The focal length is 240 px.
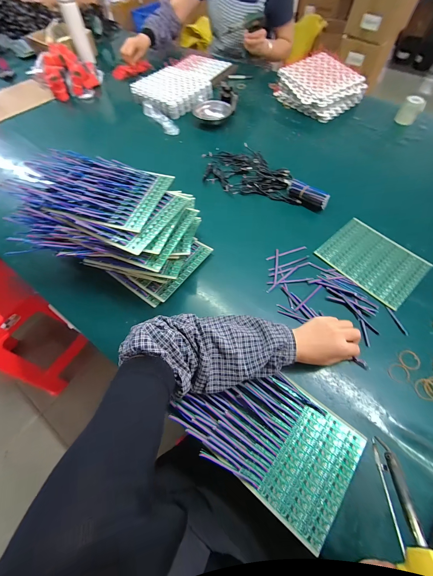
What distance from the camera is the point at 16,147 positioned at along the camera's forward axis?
0.90 meters

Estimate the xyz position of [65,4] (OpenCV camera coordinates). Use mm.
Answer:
(-645, -1211, 1034)

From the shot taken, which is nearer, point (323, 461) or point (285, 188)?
point (323, 461)

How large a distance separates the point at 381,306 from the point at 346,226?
232 mm

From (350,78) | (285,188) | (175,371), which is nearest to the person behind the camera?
(175,371)

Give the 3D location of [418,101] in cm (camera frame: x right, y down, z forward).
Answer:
(72.0, -66.6, 86.3)

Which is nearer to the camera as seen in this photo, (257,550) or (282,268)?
(257,550)

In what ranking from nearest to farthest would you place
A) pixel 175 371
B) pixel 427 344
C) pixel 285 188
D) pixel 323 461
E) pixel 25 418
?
pixel 175 371, pixel 323 461, pixel 427 344, pixel 285 188, pixel 25 418

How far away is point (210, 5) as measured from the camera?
1.17m

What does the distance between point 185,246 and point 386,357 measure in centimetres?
42.6

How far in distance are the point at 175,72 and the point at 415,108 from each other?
94.2 cm

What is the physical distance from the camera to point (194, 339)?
35.5 centimetres

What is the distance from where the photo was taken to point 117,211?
0.45 meters

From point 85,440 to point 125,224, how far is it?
1.088 ft

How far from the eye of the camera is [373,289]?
51.3 centimetres

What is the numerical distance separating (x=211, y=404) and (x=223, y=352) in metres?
0.09

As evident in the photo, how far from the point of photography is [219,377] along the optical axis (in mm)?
372

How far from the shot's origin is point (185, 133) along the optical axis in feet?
2.77

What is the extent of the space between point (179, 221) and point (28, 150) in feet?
2.77

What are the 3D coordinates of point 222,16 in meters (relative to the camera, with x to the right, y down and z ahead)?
(0.029, -1.331, 1.183)

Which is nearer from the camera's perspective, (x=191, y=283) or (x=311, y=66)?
(x=191, y=283)

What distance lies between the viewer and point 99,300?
0.50 meters

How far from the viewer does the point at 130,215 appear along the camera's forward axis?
1.448ft
